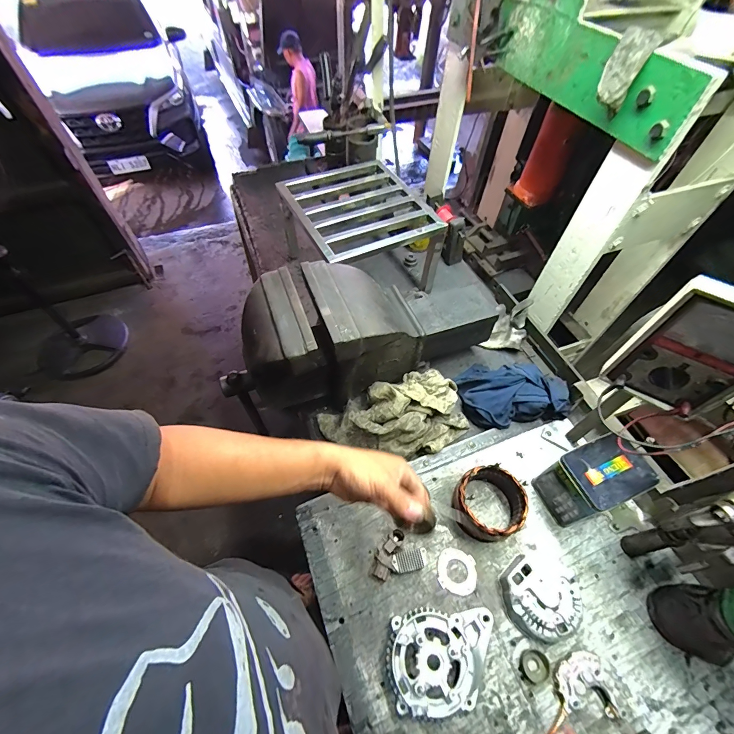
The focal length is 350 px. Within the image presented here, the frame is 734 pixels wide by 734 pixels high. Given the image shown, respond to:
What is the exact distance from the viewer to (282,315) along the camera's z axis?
0.564 m

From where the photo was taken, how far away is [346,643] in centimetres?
52.4

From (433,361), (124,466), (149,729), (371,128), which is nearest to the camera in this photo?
(149,729)

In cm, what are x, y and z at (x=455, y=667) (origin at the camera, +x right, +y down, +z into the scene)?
(12.5, 42.3, 49.3)

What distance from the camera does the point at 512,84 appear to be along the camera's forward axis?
46.48 inches

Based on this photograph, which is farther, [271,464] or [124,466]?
[271,464]

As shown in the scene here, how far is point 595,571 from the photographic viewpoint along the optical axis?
585mm

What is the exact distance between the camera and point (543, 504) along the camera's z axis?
646mm

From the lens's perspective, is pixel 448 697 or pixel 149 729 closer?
pixel 149 729

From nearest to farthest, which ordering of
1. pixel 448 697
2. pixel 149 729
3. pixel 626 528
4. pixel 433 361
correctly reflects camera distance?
pixel 149 729 < pixel 448 697 < pixel 626 528 < pixel 433 361

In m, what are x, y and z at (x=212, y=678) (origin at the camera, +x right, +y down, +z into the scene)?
(-0.100, 0.202, 0.228)

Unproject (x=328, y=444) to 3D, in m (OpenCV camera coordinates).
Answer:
(-0.050, 0.103, 0.464)

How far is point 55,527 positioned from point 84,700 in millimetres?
86

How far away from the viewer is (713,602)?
18.23 inches

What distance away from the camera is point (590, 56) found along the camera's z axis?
671 mm

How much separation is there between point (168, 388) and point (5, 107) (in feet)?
3.890

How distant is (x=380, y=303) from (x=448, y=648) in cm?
54.3

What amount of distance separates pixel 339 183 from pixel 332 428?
665mm

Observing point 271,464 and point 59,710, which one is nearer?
point 59,710

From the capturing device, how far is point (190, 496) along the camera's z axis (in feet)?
1.362

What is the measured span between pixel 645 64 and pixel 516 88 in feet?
2.486

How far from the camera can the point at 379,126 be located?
102.4cm

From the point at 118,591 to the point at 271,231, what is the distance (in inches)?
42.68
